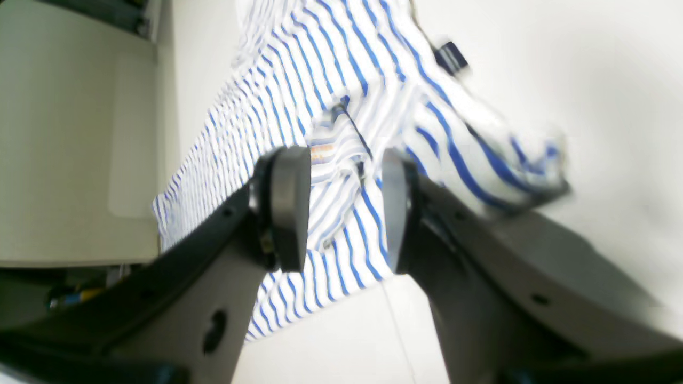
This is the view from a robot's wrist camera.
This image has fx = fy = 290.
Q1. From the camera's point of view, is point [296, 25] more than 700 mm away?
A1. No.

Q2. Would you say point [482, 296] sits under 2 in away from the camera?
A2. No.

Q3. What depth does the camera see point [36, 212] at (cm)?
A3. It's about 56.2 cm away.

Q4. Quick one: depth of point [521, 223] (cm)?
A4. Roughly 16.8 cm from the viewpoint.

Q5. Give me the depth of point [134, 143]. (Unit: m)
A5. About 0.756 m.

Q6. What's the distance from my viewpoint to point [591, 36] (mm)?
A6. Around 154 mm.

